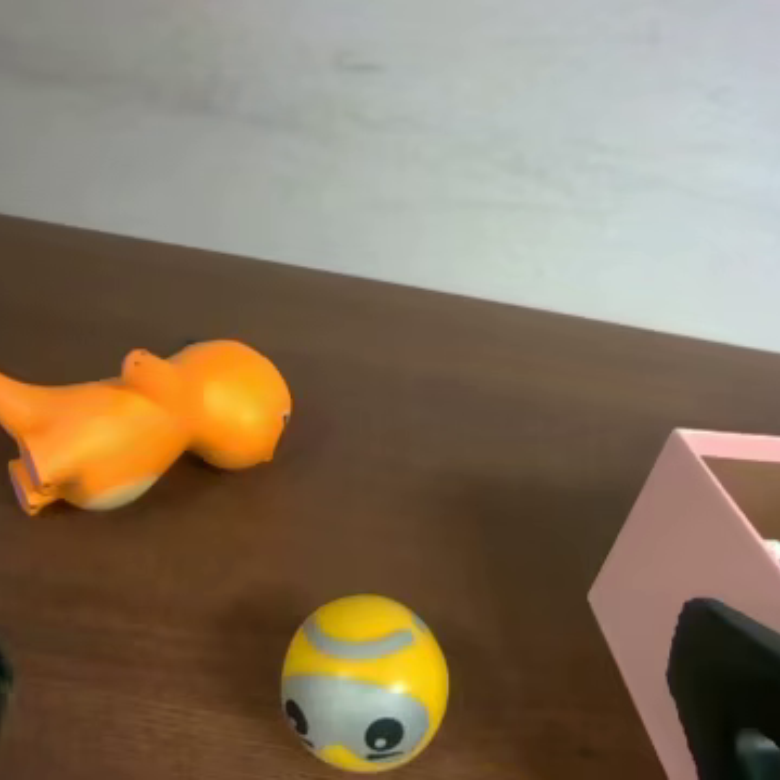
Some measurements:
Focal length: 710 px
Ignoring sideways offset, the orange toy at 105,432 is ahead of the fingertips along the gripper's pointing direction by 20 centimeters.
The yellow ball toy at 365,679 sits 14 centimeters from the gripper's fingertips.
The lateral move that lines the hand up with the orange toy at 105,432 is 10 centimeters to the left.
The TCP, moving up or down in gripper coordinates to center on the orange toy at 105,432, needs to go 8 centimeters down.
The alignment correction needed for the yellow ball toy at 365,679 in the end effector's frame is 1 centimeter to the right and 11 centimeters down.
